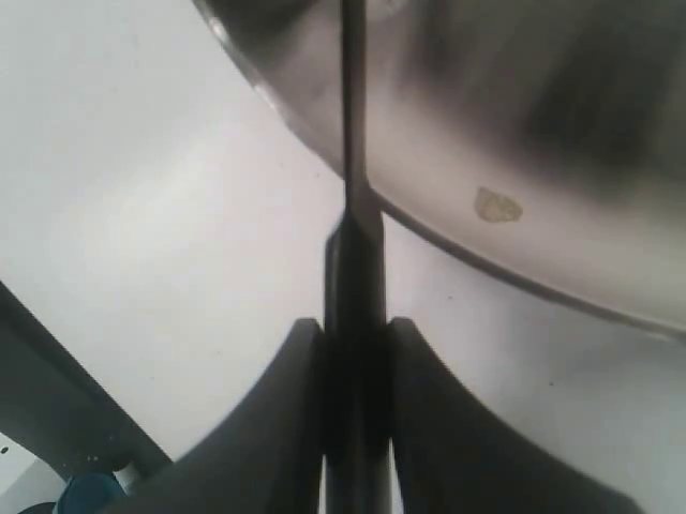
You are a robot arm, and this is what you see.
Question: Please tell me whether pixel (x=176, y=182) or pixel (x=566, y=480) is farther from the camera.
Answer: Checking pixel (x=176, y=182) against pixel (x=566, y=480), the farther from the camera turns out to be pixel (x=176, y=182).

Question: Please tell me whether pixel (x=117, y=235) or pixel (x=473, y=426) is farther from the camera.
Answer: Checking pixel (x=117, y=235) against pixel (x=473, y=426), the farther from the camera turns out to be pixel (x=117, y=235).

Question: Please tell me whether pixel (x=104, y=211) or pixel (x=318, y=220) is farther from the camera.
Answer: Checking pixel (x=104, y=211) against pixel (x=318, y=220), the farther from the camera turns out to be pixel (x=104, y=211).

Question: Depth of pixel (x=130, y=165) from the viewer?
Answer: Pixel (x=130, y=165) has a depth from the camera of 157 millimeters.

